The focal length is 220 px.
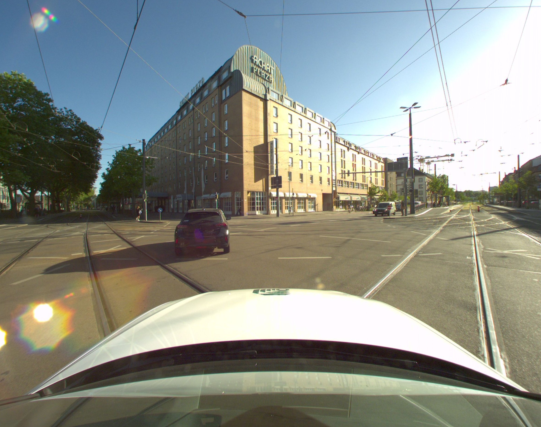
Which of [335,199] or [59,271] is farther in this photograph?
[335,199]

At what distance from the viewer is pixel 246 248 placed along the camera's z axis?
7913 mm

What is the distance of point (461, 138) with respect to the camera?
1465 cm

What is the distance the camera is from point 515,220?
1609cm

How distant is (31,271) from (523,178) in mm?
52841

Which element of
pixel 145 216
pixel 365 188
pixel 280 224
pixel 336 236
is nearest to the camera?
pixel 336 236

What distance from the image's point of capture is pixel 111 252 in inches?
314

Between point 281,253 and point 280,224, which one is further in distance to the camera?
point 280,224

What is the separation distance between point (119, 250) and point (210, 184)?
34707 millimetres

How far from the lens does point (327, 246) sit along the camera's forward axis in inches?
314

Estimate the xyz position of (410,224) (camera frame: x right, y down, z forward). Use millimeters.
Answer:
(9302, 694, 15069)

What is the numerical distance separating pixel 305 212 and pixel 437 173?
30057 mm

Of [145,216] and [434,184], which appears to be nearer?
[145,216]

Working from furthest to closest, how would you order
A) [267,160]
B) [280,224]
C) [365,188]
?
[365,188] > [267,160] > [280,224]

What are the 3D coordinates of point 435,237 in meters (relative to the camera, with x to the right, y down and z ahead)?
(6.99, 0.99, 9.59)

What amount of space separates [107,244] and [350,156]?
6326 centimetres

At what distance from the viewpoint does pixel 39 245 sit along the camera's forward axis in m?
10.5

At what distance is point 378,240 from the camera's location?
908cm

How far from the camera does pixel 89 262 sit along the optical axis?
659 centimetres

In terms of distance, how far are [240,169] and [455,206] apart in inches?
1606

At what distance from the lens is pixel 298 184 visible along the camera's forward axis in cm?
4405

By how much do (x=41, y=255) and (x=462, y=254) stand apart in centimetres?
1349

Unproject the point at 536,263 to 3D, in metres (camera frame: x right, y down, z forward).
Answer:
(6.31, 1.15, 5.43)
